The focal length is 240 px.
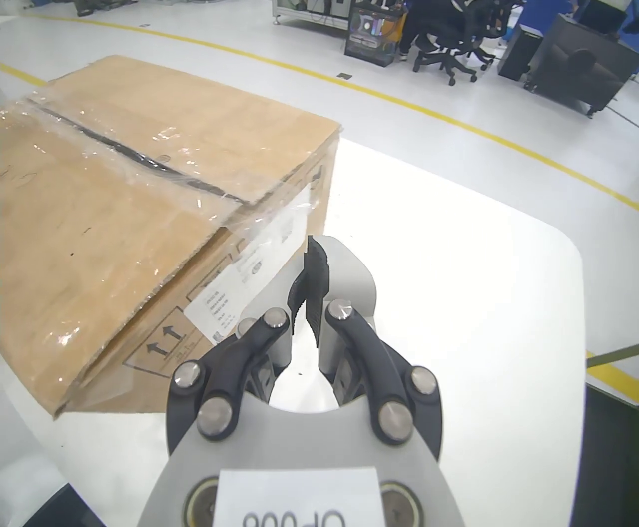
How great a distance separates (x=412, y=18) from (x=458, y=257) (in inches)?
116.77

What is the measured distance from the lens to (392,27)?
2.05 meters

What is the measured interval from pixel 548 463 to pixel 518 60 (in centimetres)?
370.1

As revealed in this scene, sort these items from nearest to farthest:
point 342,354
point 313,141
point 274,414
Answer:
point 274,414 < point 342,354 < point 313,141

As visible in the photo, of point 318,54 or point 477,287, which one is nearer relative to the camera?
point 477,287

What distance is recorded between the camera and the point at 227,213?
0.445ft

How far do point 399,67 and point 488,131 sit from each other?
3.851 ft

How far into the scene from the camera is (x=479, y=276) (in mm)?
313

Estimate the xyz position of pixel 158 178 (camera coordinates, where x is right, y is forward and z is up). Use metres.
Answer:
(-0.091, 0.146, 0.049)

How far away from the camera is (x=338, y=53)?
234.9 centimetres

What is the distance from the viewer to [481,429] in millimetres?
222

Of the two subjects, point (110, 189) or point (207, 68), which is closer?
point (110, 189)

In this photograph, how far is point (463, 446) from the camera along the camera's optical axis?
214mm

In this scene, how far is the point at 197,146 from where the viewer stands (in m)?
0.17

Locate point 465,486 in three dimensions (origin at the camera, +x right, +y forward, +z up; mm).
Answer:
(144, 197, -205)

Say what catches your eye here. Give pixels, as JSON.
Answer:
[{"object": "clear tape", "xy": [124, 155]}]

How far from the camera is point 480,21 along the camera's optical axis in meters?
1.82

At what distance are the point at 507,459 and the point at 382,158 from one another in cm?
44.7
